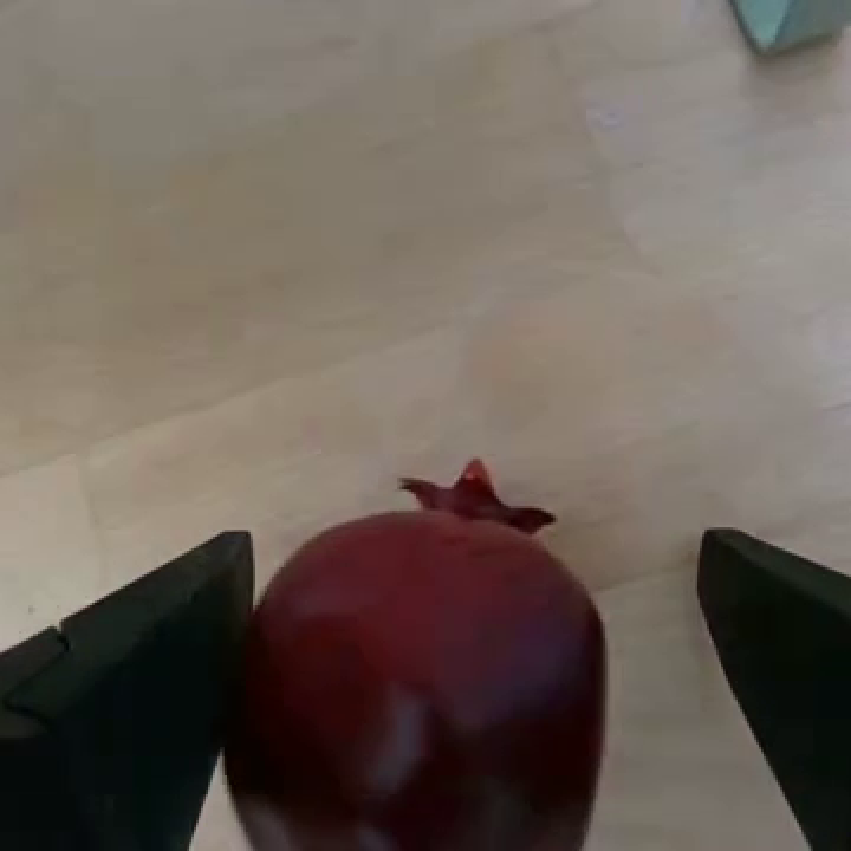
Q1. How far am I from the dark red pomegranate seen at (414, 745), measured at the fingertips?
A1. About 3.3 cm.

